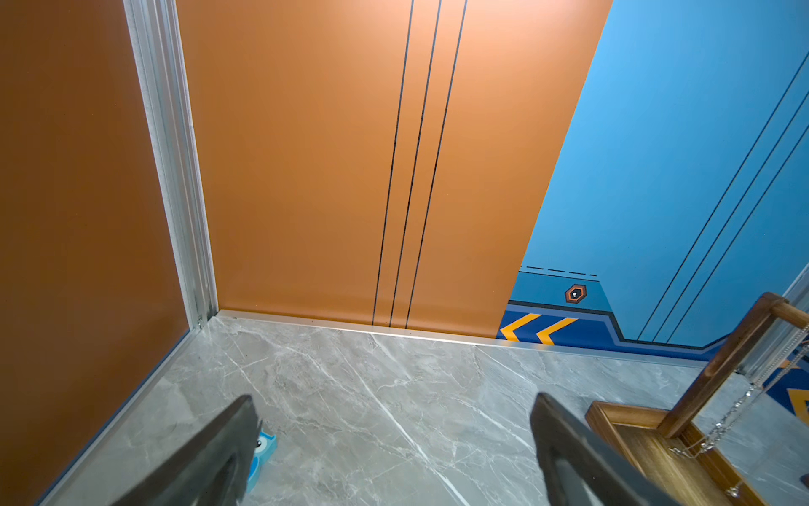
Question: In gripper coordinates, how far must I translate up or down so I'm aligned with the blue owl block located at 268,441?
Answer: 262 mm down

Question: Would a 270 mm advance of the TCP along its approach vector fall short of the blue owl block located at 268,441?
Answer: nope

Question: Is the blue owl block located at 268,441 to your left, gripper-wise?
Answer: yep

